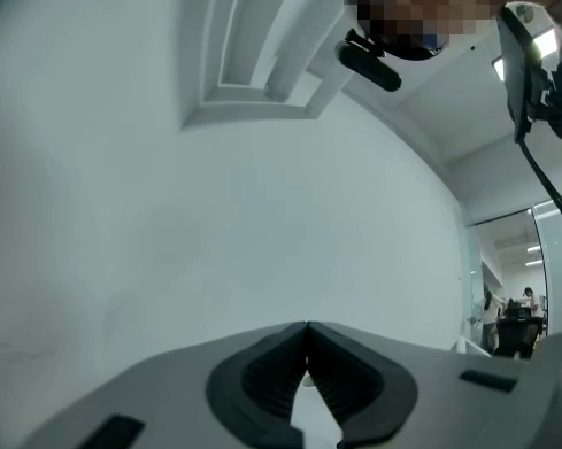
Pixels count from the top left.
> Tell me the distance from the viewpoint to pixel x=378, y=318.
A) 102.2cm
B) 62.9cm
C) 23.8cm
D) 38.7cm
B)
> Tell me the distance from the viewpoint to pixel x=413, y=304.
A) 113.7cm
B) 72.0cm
B)
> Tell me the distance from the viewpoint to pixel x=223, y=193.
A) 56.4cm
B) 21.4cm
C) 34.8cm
A)
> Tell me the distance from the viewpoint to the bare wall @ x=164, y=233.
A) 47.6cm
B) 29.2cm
A)
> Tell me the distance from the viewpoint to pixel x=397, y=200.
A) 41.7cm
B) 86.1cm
B)
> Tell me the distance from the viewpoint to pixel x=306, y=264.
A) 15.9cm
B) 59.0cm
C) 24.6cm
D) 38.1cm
B)
